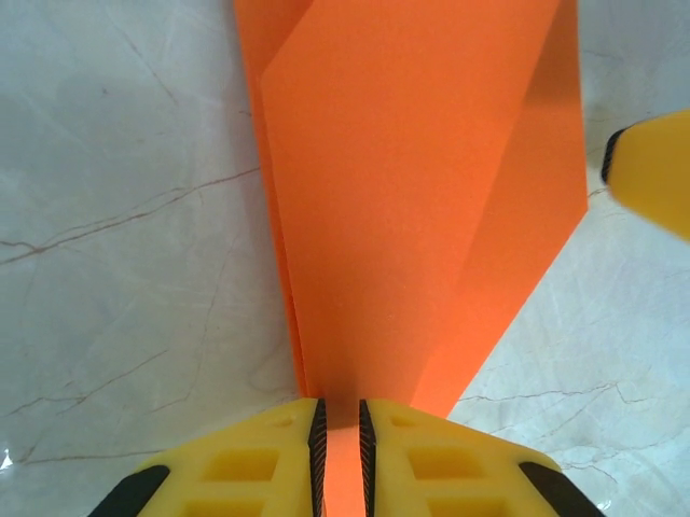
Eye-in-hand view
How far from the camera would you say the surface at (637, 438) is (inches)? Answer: roughly 7.5 inches
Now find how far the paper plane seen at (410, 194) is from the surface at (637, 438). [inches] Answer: roughly 7.0 inches
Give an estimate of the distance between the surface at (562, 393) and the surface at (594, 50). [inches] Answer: roughly 4.5 inches
